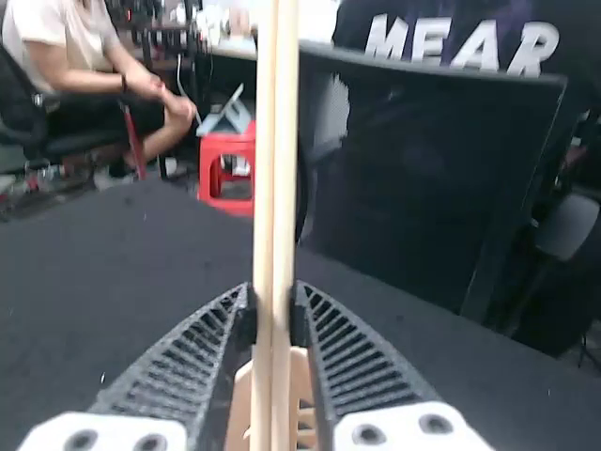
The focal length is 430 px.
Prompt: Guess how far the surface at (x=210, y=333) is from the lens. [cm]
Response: Estimated at 10.4 cm.

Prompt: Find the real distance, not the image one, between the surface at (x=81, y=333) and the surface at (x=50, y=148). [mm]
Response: Looks like 1186 mm.

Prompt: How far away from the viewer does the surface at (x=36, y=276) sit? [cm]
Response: Roughly 44.0 cm from the viewpoint.

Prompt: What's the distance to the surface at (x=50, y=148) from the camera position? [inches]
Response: 53.4 in or so.

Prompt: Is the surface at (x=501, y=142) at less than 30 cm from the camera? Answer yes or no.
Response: No.

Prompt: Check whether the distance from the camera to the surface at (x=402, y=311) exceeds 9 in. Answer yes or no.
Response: Yes.

